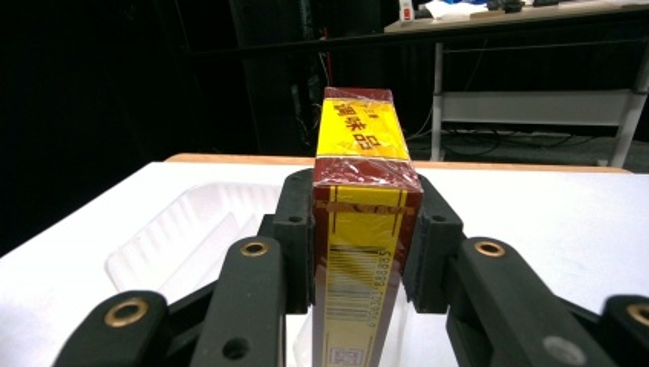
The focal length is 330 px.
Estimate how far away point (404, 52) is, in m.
1.80
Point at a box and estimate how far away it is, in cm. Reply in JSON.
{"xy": [368, 191], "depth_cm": 7.7}
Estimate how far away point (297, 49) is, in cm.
126.5
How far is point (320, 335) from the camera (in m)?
0.11
